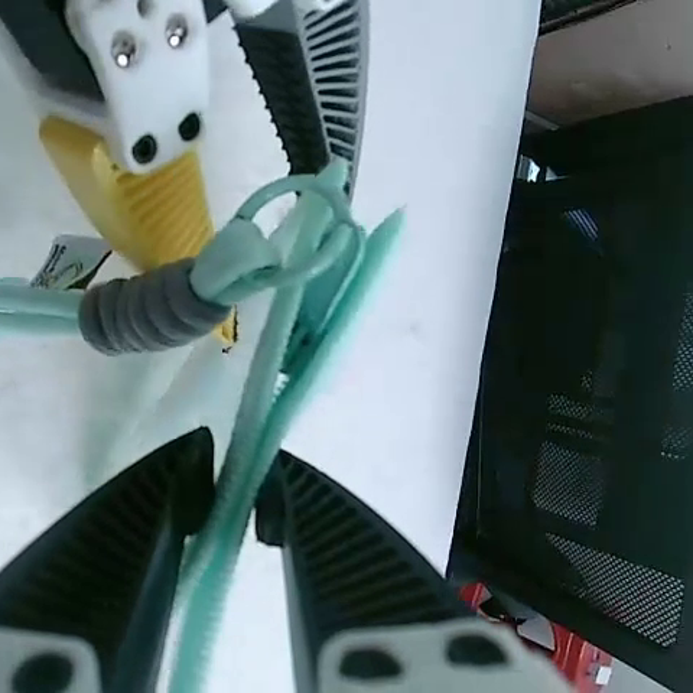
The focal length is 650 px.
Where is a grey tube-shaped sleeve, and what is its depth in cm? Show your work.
Pixel: (150, 311)
Edges: (142, 274), (163, 348)
Apparent size = sqrt((163 - 142)^2 + (348 - 274)^2) = 77 px
True size ≈ 1.5 cm
Depth = focal length * true size / apparent size = 650 * 1.5 / 77 = 12.7 cm
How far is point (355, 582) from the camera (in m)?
0.092
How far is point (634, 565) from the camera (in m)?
0.533
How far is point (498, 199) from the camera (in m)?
0.529
